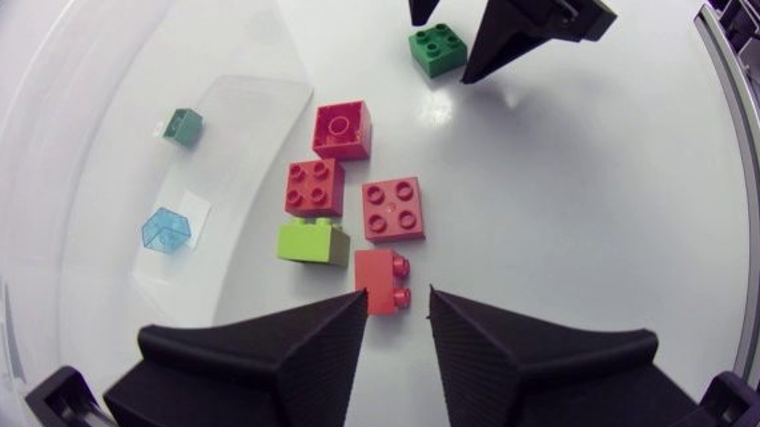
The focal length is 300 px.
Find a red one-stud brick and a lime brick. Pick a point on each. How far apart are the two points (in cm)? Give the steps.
Red one-stud brick: pixel (340, 129), depth ≈ 18.6 cm
Lime brick: pixel (314, 242), depth ≈ 15.3 cm
Gap in the image plane ≈ 7.0 cm
Depth gap = 18.6 − 15.3 = 3.3 cm
Distance = √(gap in the image plane² + depth gap²) = √(7.0² + 3.3²) = 7.7 cm
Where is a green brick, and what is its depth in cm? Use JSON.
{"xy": [438, 49], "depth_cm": 18.2}
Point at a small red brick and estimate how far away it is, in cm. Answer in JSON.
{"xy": [382, 282], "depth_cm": 14.2}
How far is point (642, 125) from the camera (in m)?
0.165
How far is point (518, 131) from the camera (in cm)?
18.0
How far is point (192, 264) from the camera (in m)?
0.201
